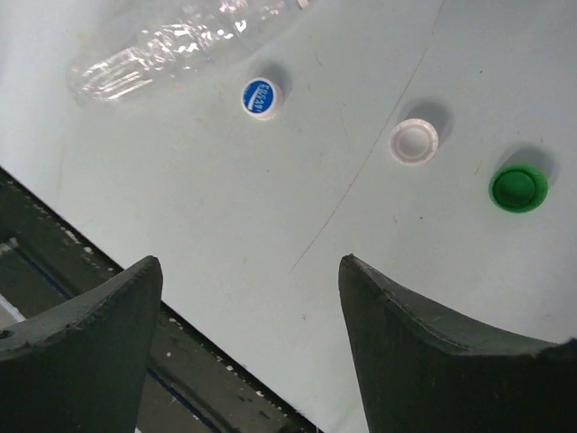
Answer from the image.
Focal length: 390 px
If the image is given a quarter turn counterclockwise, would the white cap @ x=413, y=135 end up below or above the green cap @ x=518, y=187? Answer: below
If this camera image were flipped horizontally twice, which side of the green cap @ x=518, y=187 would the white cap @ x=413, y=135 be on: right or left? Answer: left
